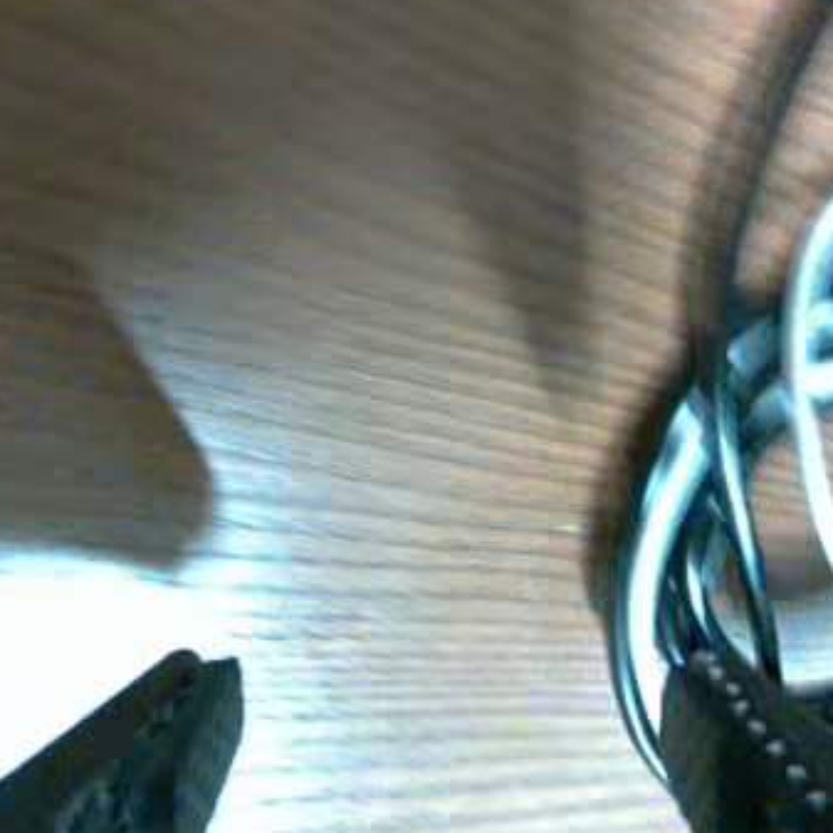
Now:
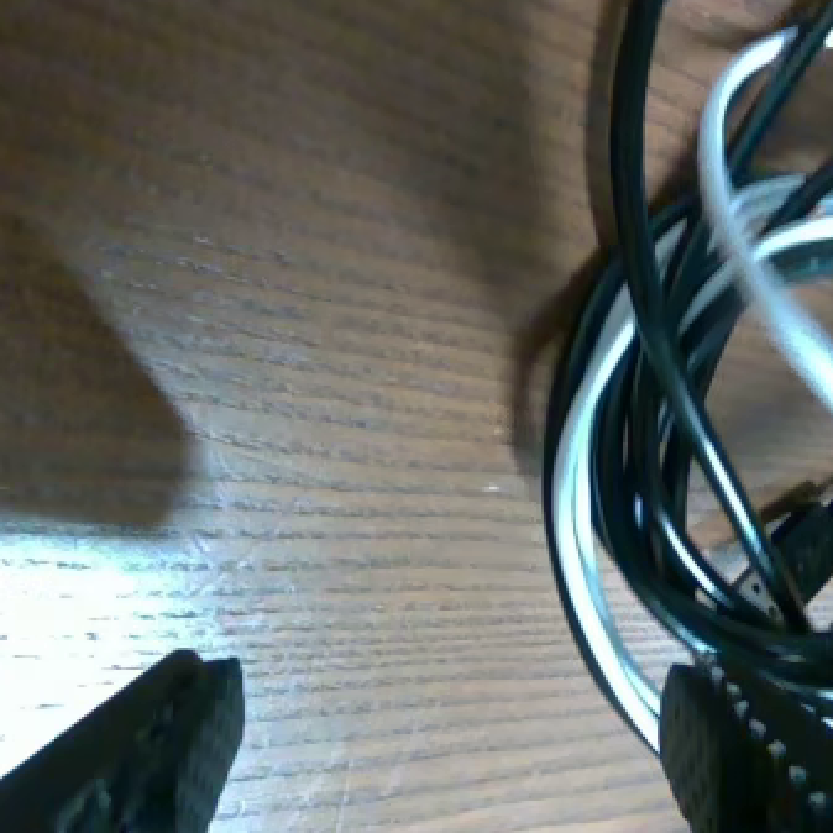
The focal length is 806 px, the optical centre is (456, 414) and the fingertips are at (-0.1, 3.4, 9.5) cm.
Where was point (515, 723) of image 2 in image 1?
[564, 758]
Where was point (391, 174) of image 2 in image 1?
[471, 250]
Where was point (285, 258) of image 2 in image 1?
[354, 316]
